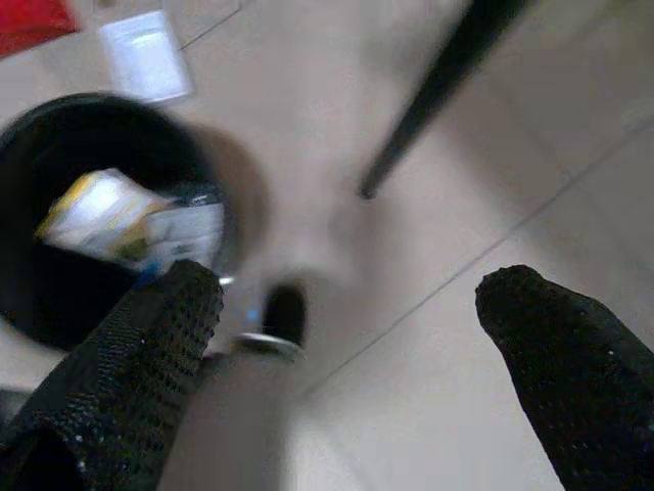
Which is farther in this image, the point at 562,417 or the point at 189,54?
the point at 189,54

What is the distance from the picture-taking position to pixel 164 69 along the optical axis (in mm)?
618

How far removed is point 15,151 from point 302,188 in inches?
13.45

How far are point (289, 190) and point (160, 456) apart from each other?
1.814 ft

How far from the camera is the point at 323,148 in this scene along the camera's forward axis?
24.26 inches

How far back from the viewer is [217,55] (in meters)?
0.626

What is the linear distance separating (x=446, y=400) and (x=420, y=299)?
152 mm

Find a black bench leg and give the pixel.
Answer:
(439,83)

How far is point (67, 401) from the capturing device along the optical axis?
57 millimetres

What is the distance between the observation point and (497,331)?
0.310ft

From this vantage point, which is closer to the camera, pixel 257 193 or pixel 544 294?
pixel 544 294

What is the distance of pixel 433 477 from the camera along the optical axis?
599 millimetres

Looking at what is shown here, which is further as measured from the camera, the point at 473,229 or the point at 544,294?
the point at 473,229

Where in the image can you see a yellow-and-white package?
(97,214)

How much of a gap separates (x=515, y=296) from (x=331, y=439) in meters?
0.580

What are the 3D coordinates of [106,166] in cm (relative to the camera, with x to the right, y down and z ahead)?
(-27.3, -9.2, 51.0)

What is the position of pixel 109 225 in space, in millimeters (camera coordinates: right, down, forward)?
(-261, -19, 496)

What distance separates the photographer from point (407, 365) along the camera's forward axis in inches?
23.89

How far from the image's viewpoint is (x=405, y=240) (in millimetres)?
615
